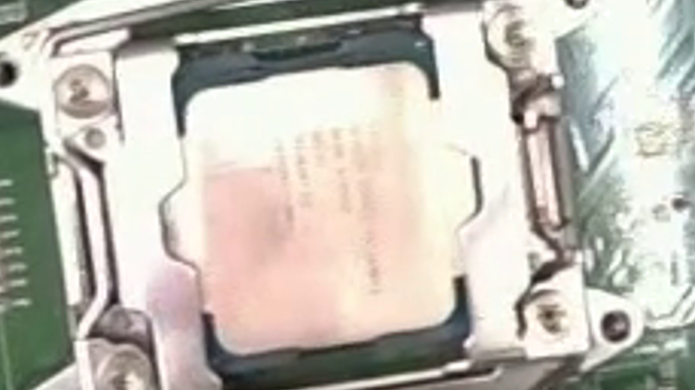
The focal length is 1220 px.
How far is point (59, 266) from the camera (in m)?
0.195
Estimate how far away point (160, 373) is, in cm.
19.1
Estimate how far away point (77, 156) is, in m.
0.191
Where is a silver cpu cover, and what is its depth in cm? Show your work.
Pixel: (312, 193)
Opposite edges: (62, 234), (566, 162)
Size in pixels = √((566 - 62)² + (234 - 162)²) = 509 px
True size ≈ 8.1 cm
Distance = focal length · true size / size in pixels = 1220 · 8.1 / 509 = 19.4 cm
